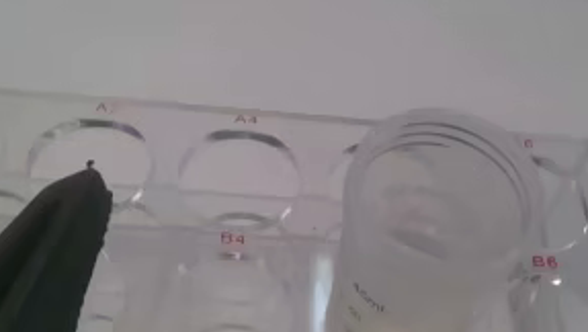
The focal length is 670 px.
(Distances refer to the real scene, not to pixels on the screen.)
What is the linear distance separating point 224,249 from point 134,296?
0.165ft

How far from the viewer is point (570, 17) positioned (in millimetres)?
315

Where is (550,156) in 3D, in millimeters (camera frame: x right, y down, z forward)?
(67, -2, 174)

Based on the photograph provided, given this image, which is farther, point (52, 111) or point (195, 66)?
point (195, 66)

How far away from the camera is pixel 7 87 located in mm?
260

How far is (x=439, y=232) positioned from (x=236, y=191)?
0.483 ft

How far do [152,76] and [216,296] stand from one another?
11.4 centimetres

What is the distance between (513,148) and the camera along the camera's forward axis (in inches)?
4.22

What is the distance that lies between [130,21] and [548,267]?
20.2 cm

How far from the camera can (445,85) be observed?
0.28 m

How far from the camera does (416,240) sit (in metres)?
0.10

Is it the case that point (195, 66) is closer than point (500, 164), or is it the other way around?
point (500, 164)

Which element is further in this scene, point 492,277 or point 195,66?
point 195,66

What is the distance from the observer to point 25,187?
158 mm

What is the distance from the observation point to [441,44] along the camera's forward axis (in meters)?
0.30

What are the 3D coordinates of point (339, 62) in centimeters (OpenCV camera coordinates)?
(1.9, -4.3, 28.5)

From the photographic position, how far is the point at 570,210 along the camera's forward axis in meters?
0.17

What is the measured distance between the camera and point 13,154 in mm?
161

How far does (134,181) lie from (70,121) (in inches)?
0.87

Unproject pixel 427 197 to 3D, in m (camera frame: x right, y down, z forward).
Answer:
(0.021, 0.005, 0.105)

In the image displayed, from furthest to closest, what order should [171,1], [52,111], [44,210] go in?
[171,1] > [52,111] > [44,210]

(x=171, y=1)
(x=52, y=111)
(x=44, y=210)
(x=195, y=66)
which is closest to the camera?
(x=44, y=210)

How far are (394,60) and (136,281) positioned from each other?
0.15m
